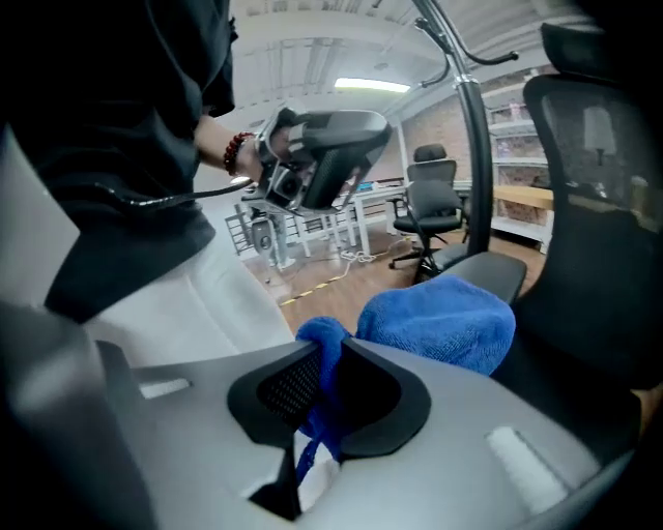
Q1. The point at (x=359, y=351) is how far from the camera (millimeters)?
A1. 83

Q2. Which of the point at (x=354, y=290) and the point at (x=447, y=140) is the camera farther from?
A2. point at (x=447, y=140)

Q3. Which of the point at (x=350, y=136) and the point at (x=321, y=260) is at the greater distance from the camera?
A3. point at (x=321, y=260)

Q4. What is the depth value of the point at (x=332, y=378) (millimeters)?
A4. 95

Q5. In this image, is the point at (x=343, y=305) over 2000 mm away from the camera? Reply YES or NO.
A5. NO

